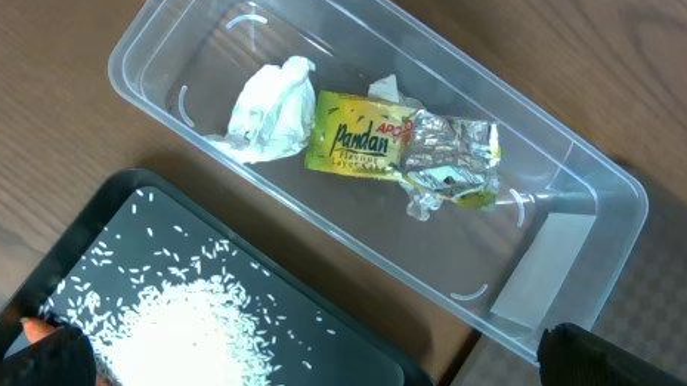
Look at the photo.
1. What's the range from the camera to the surface at 166,129?
Roughly 0.345 meters from the viewpoint.
2. Measured from the camera, is the surface at 596,45 farther than the surface at 318,62? Yes or no?
Yes
3. Tell me if the tissue at 271,111 is farther away than the surface at 539,234. Yes or no?
No
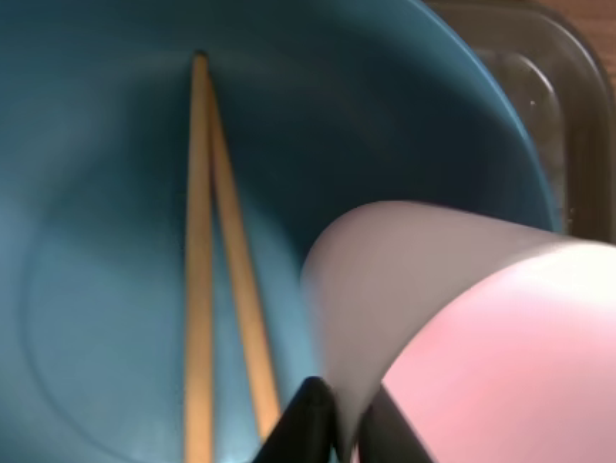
4. What's the range from the camera to the wooden chopsticks at 205,265?
Roughly 0.150 meters from the viewpoint.
5. Measured from the camera, is the surface at 591,104 farther than the surface at 436,91? Yes or no?
Yes
6. Tell me if the surface at 299,458 is farther away than the surface at 404,69. Yes or no?
No
